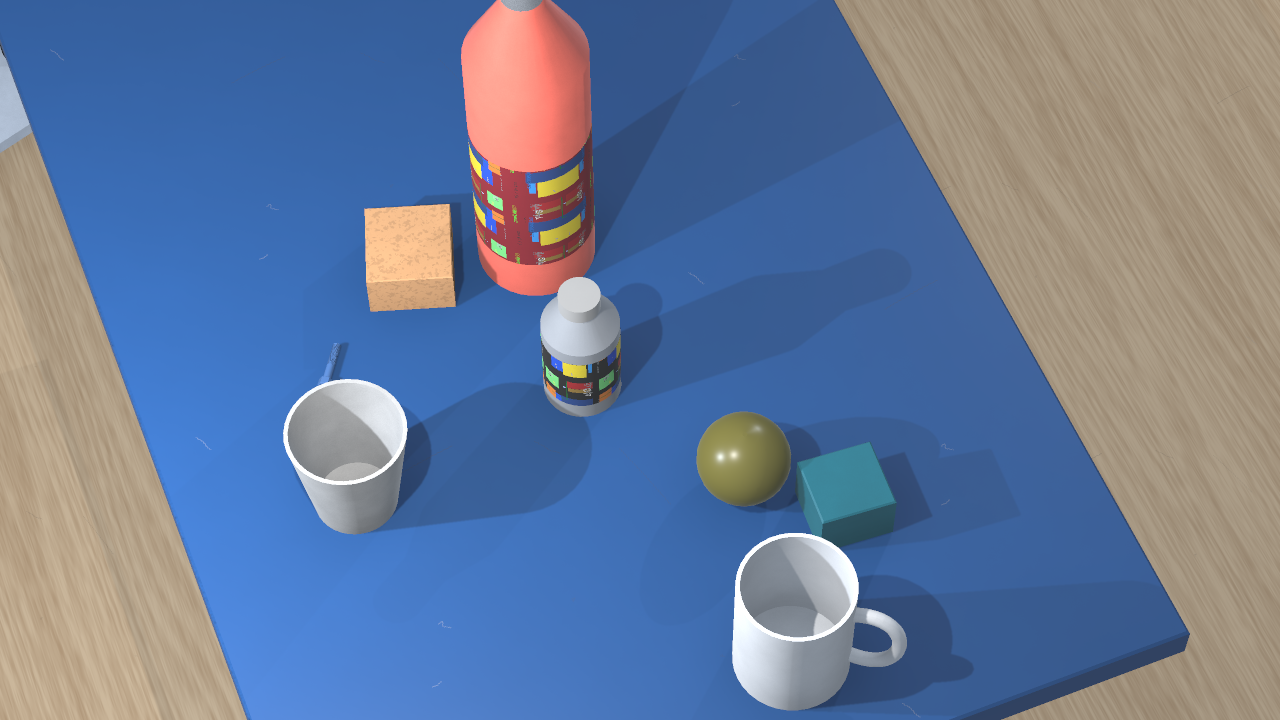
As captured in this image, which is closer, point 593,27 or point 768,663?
point 768,663

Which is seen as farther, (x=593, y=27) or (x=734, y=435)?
(x=593, y=27)

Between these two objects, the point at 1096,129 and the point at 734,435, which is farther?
the point at 1096,129

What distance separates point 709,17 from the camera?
2379mm

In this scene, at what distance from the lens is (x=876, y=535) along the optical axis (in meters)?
2.122

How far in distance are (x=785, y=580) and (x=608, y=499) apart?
0.156m

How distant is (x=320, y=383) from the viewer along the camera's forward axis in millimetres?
2186

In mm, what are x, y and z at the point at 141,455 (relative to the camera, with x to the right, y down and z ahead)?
(-503, 96, 3045)

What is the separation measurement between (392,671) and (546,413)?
23.2 centimetres

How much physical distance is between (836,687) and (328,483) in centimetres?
37.2

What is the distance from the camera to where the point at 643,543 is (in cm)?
212.3

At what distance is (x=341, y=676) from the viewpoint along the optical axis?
6.784 ft

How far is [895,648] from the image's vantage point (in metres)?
2.013

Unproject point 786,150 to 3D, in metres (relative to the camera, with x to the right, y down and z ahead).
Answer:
(0.112, -0.160, 2.308)

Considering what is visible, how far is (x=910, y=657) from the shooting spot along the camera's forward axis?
2.073 meters

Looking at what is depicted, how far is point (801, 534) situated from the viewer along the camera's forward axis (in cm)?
201.0

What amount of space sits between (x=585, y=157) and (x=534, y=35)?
0.141 m

